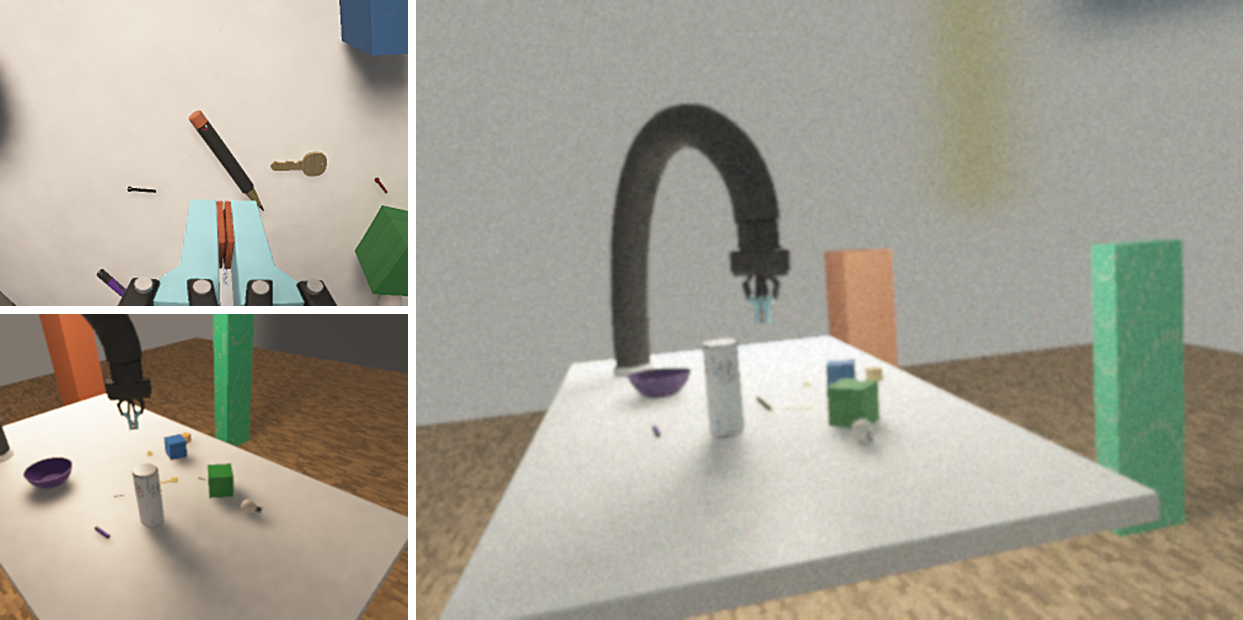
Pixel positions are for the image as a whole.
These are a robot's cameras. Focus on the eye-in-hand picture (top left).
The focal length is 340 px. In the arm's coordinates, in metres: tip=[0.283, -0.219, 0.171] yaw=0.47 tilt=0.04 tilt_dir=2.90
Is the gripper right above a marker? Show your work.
Marker: pixel (224, 155)
Where the gripper would land: (218, 98)
Error right in the picture ≈ 0.007 m
Error up in the picture ≈ -0.041 m
Picture right, in the arm's axes = (cos(yaw), sin(yaw)) = (cos(0.47), sin(0.47)) = (0.892, 0.453)
Picture up, in the arm's axes = (-sin(yaw), cos(yaw)) = (-0.453, 0.892)
Move = error right · picture right + error up · picture up = 0.007 · (0.892, 0.453) + (-0.041) · (-0.453, 0.892) = (0.025, -0.033) m
New position = tip + move = (0.283, -0.219) + (0.025, -0.033) = (0.308, -0.252) m
Distance to move = √(0.025² + (-0.033)²) = 0.041 m
Lined up (within 0.02 m)? 0.041 ≥ 0.02, so no
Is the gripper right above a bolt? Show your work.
Bolt: pixel (140, 189)
Where the gripper would land: (218, 98)
Error right in the picture ≈ -0.059 m
Error up in the picture ≈ -0.081 m
Picture right, in the arm's axes = (cos(yaw), sin(yaw)) = (cos(0.47), sin(0.47)) = (0.892, 0.453)
Picture up, in the arm's axes = (-sin(yaw), cos(yaw)) = (-0.453, 0.892)
Move = error right · picture right + error up · picture up = -0.059 · (0.892, 0.453) + (-0.081) · (-0.453, 0.892) = (-0.016, -0.099) m
New position = tip + move = (0.283, -0.219) + (-0.016, -0.099) = (0.267, -0.318) m
Distance to move = √((-0.016)² + (-0.099)²) = 0.100 m
Lined up (within 0.02 m)? 0.100 ≥ 0.02, so no
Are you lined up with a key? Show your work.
Key: pixel (305, 165)
Where the gripper would land: (218, 98)
Error right in the picture ≈ 0.073 m
Error up in the picture ≈ -0.051 m
Picture right, in the arm's axes = (cos(yaw), sin(yaw)) = (cos(0.47), sin(0.47)) = (0.892, 0.453)
Picture up, in the arm's axes = (-sin(yaw), cos(yaw)) = (-0.453, 0.892)
Move = error right · picture right + error up · picture up = 0.073 · (0.892, 0.453) + (-0.051) · (-0.453, 0.892) = (0.088, -0.012) m
New position = tip + move = (0.283, -0.219) + (0.088, -0.012) = (0.371, -0.231) m
Distance to move = √(0.088² + (-0.012)²) = 0.089 m
Lined up (within 0.02 m)? 0.089 ≥ 0.02, so no
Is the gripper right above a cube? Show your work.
Cube: pixel (399, 252)
Where the gripper would land: (218, 98)
Error right in the picture ≈ 0.159 m
Error up in the picture ≈ -0.100 m
Picture right, in the arm's axes = (cos(yaw), sin(yaw)) = (cos(0.47), sin(0.47)) = (0.892, 0.453)
Picture up, in the arm's axes = (-sin(yaw), cos(yaw)) = (-0.453, 0.892)
Move = error right · picture right + error up · picture up = 0.159 · (0.892, 0.453) + (-0.100) · (-0.453, 0.892) = (0.187, -0.017) m
New position = tip + move = (0.283, -0.219) + (0.187, -0.017) = (0.470, -0.236) m
Distance to move = √(0.187² + (-0.017)²) = 0.188 m
Lined up (within 0.02 m)? 0.188 ≥ 0.02, so no
